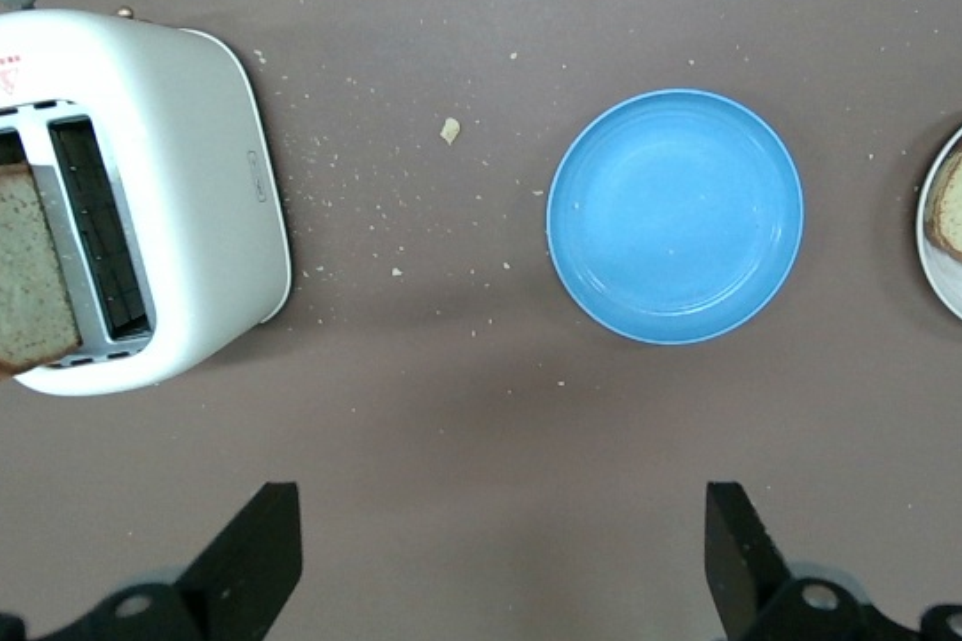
To get the toaster more centred, should the arm rotate the camera a bit right?
1: yes 2: no
2: no
Which edge of the image, right or left, is the gripper closer to than the toaster is?
1: right 2: left
1: right
